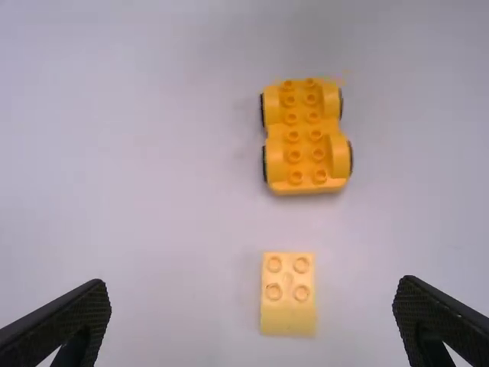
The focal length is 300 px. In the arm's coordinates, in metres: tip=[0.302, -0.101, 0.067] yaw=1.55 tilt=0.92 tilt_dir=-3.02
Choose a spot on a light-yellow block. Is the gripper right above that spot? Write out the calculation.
Light-yellow block: at (288, 293)
Spot straight below the gripper: (278, 309)
Offset right in the picture ≈ 0.006 m
Offset up in the picture ≈ 0.009 m
Picture right, in the arm's axes = (cos(yaw), sin(yaw)) = (cos(1.55), sin(1.55)) = (0.021, 1.000)
Picture up, in the arm's axes = (-sin(yaw), cos(yaw)) = (-1.000, 0.021)
Move = offset right × picture right + offset up × picture up = 0.006 × (0.021, 1.000) + 0.009 × (-1.000, 0.021) = (-0.009, 0.006) m
New position = tip + move = (0.302, -0.101) + (-0.009, 0.006) = (0.293, -0.095) m
Length of the move = √((-0.009)² + 0.006²) = 0.011 m
Lined up (within 0.02 m)? 0.011 < 0.02, so yes
